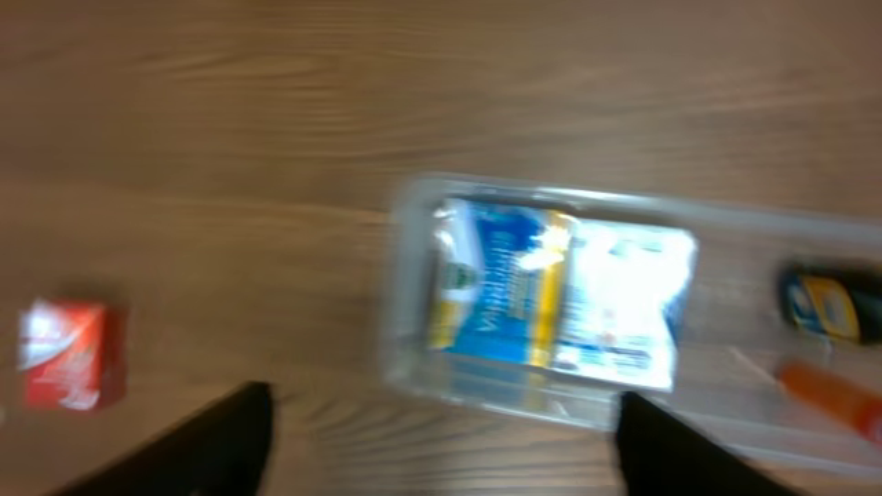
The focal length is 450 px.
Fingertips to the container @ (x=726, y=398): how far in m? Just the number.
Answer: 0.330
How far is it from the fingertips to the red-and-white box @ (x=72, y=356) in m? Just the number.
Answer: 0.425
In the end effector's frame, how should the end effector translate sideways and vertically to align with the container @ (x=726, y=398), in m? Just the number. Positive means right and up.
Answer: (0.215, -0.176)
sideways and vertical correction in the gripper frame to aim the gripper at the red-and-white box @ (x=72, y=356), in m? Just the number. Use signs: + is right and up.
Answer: (-0.314, -0.175)
